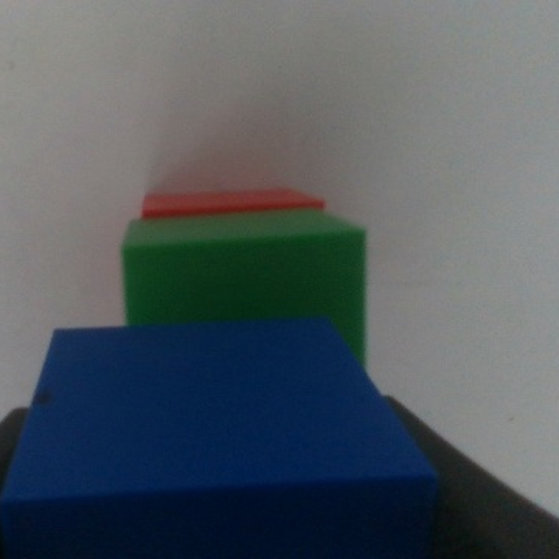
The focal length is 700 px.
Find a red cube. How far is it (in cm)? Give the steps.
Location: (232, 202)
Opposite edges: (141, 206), (318, 197)
Apparent size = sqrt((318 - 141)^2 + (206 - 197)^2) = 177 px
Physical size ≈ 6.0 cm
Distance from the camera = focal length * physical size / apparent size = 700 * 6.0 / 177 = 23.7 cm
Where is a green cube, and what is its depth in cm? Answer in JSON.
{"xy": [243, 289], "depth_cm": 17.5}
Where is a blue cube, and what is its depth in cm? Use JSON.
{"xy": [215, 443], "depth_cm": 10.6}
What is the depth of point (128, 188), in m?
0.228
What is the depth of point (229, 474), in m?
0.098
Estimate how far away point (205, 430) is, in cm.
10.9
